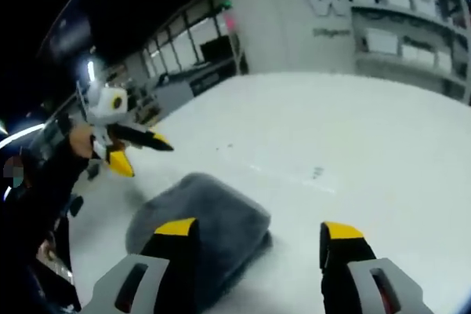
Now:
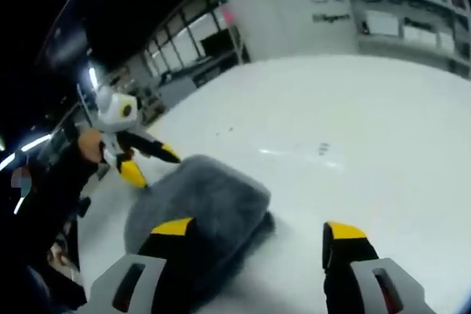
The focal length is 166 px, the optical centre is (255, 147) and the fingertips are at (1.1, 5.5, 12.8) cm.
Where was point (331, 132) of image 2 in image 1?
[327, 153]
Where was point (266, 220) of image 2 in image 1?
[266, 239]
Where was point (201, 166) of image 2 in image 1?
[202, 184]
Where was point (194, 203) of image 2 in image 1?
[198, 216]
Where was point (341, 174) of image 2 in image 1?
[336, 197]
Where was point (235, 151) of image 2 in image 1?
[234, 167]
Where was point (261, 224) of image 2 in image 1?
[261, 242]
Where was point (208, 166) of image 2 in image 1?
[210, 184]
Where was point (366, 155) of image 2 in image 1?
[358, 179]
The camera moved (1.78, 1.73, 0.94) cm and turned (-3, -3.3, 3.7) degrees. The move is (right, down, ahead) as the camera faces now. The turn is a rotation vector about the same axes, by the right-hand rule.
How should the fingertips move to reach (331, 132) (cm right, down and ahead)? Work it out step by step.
Match in image 1: (327, 153)
Lens distortion: small
Corrected for the turn = (327, 153) rotated by (3, 3.3, -3.7) degrees = (339, 139)
Disparity in x = 339 - 331 = 8 px, too small to triangulate
Depth ≈ 25.5 cm
Right of the camera ≈ 12.7 cm
Down from the camera ≈ -2.6 cm
From the fingertips = (right, down, depth) - fingertips = (12.7, -2.6, 25.5) - (1.1, 5.5, 12.8) = (11.6, -8.1, 12.7) cm
Is that point where the fingertips would close? no
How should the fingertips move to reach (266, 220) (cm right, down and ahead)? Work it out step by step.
Match in image 1: (266, 239)
Lens distortion: noticeable, but triangulation still works here
Corrected for the turn = (266, 239) rotated by (3, 3.3, -3.7) degrees = (281, 227)
Disparity in x = 281 - 266 = 15 px
Pixels from centre = 281 - 255 = 26 px
Depth = (focal length · move right - pixels from centre · move ahead) / disparity = (166 · 1.78 - 26 · 0.94) / 15 = (295.48 - 24.44) / 15 = 271.04 / 15 = 18.1 cm
Right of the camera ≈ 1.4 cm
Down from the camera ≈ 8.5 cm
From the fingertips = (right, down, depth) - fingertips = (1.4, 8.5, 18.1) - (1.1, 5.5, 12.8) = (0.3, 3.0, 5.3) cm
Is that point where the fingertips would close? no
